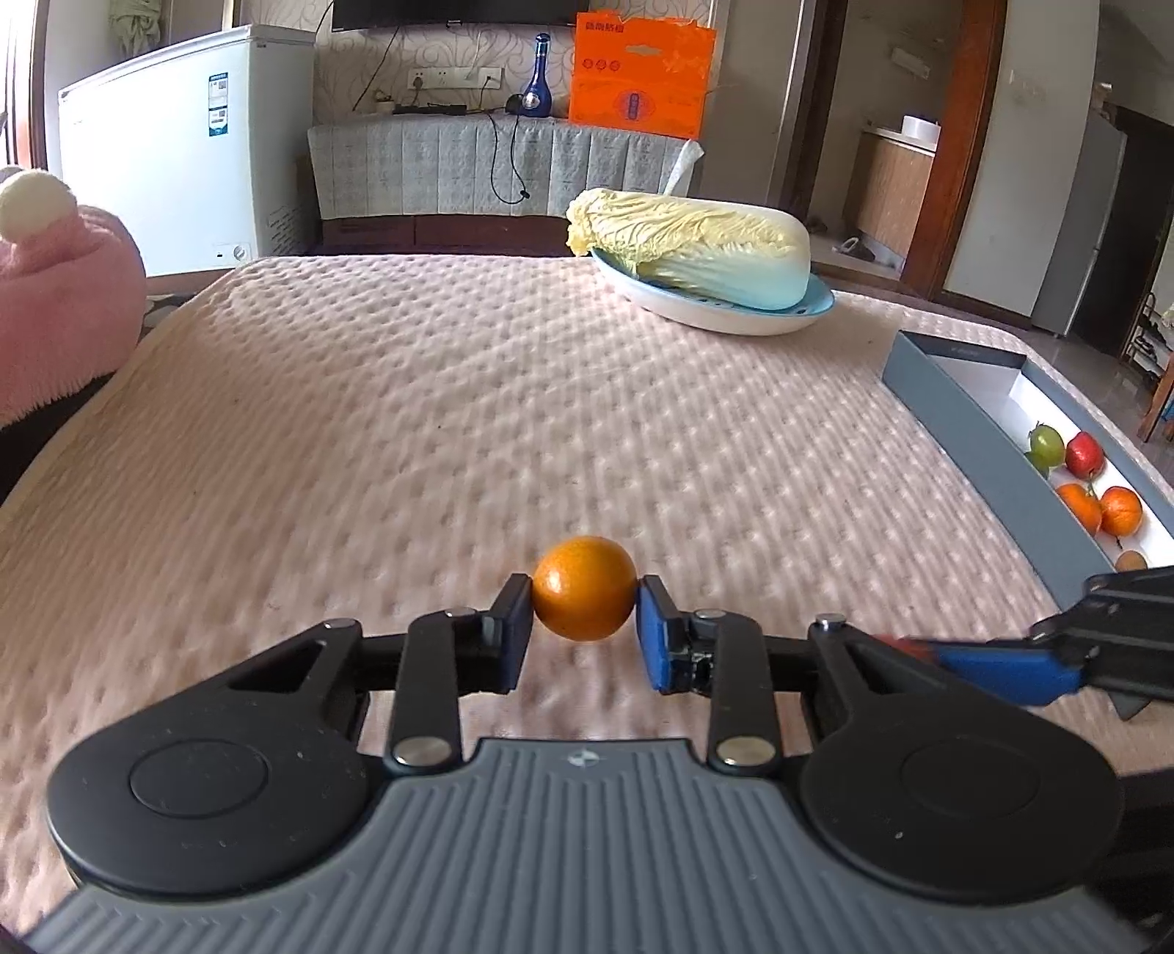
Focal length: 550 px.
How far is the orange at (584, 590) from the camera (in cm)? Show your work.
Physical size ~ 2.8 cm
Edges: (584, 536), (584, 641)
Size in pixels = 641 - 536 = 105 px
Distance from the camera = focal length * physical size / size in pixels = 550 * 2.8 / 105 = 14.7 cm
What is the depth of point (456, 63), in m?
1.564
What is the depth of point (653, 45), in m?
1.240
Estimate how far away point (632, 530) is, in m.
0.224
